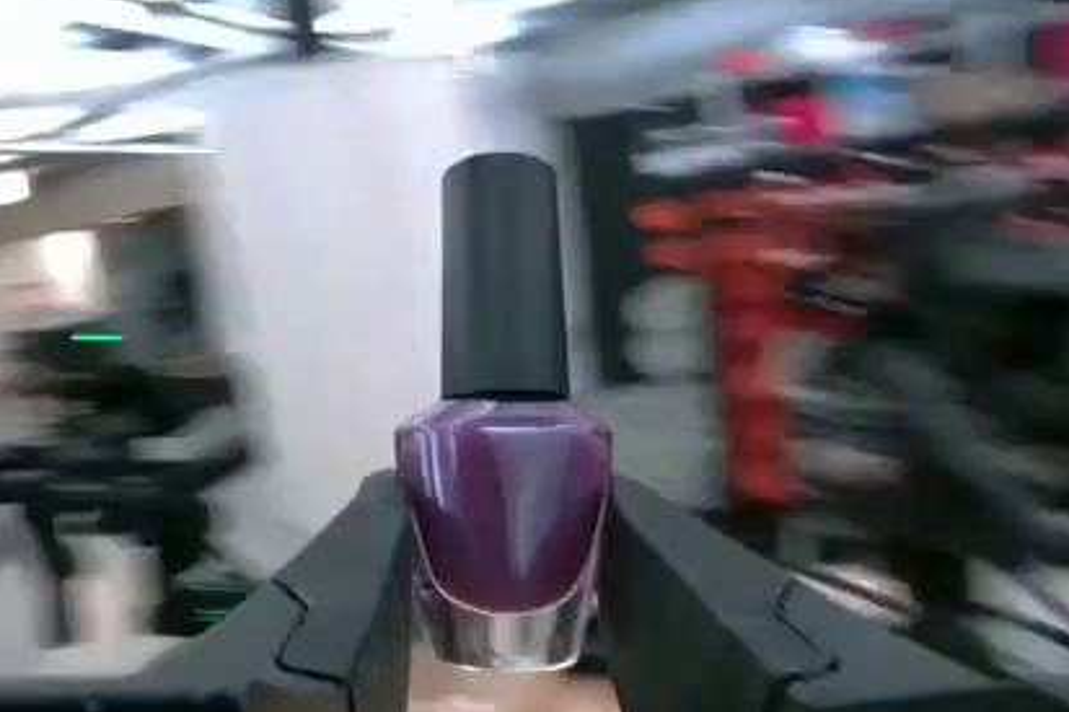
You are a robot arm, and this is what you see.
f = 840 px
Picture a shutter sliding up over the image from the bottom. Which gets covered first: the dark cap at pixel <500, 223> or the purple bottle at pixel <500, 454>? the purple bottle
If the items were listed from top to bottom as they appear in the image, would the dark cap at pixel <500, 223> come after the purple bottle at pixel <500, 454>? no
